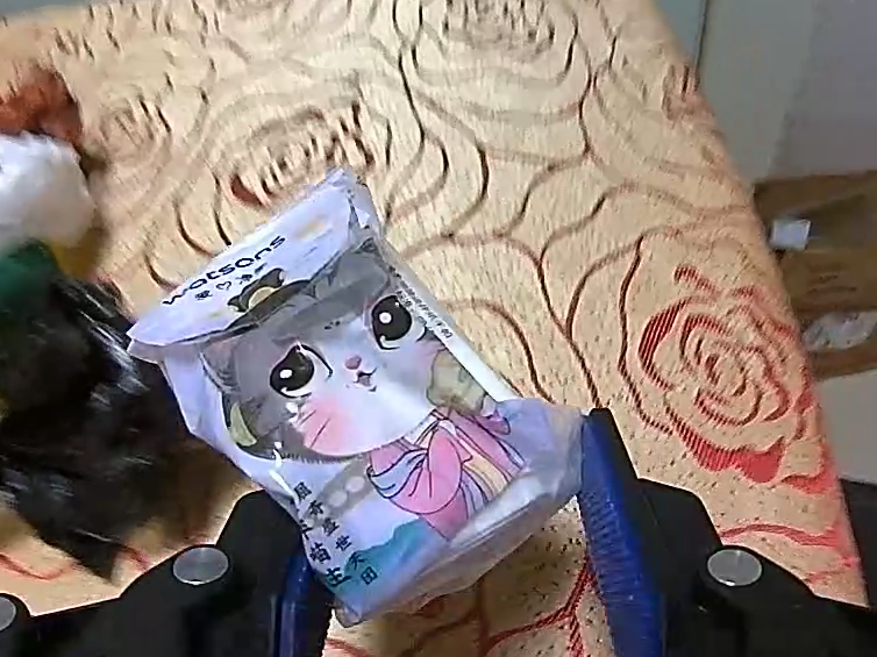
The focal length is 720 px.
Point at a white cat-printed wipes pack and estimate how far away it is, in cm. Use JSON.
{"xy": [365, 398], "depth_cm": 8.9}
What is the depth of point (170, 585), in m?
0.071
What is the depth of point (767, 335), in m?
0.197
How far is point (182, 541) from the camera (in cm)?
15.7
